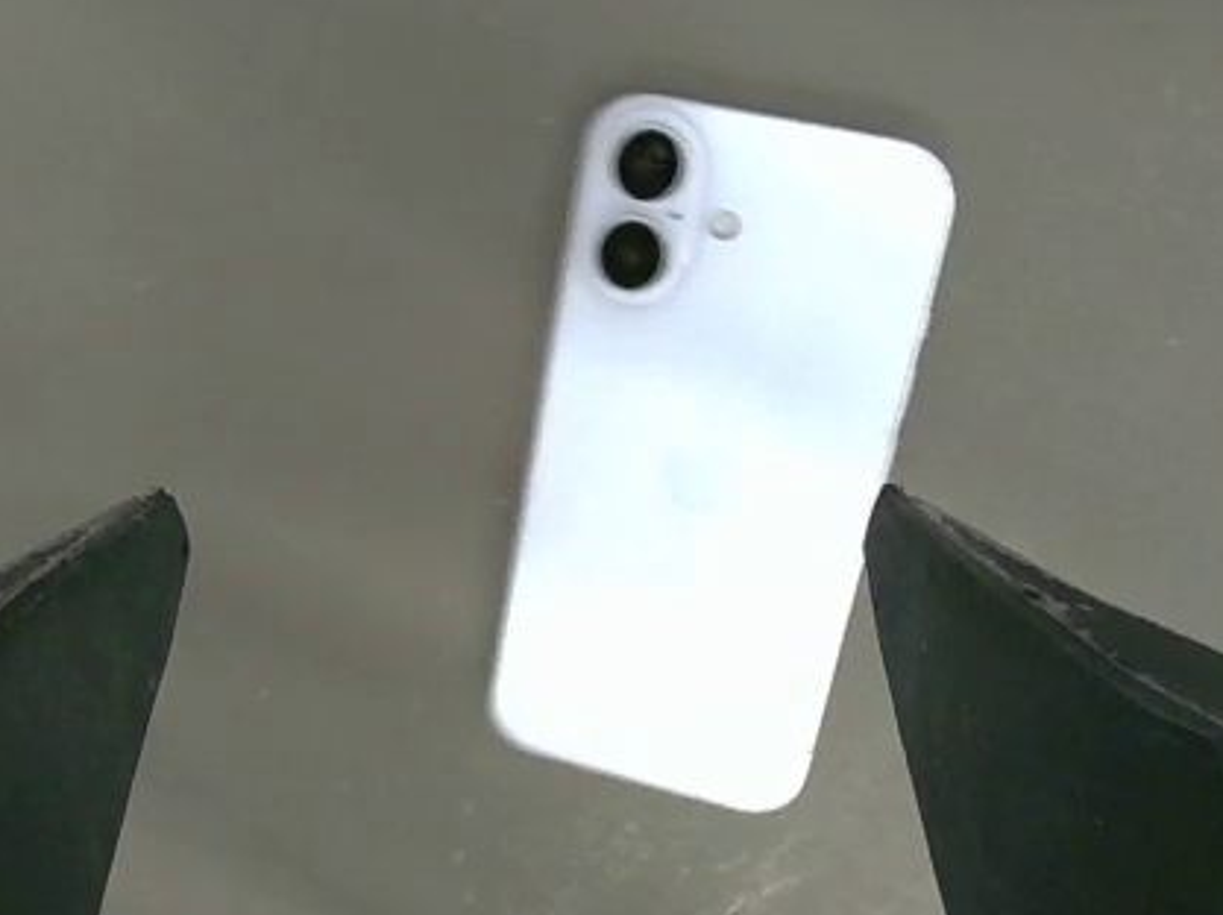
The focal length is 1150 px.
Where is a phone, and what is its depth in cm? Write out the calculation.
Location: (752, 256)
Endpoints: (647, 785), (780, 117)
Apparent size = √((780 − 647)² + (785 − 117)²) = 681 px
True size ≈ 14.7 cm
Distance = focal length × true size / apparent size = 1150 × 14.7 / 681 = 24.8 cm
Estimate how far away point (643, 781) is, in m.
0.258
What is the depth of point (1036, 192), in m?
0.215
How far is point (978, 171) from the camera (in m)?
0.216
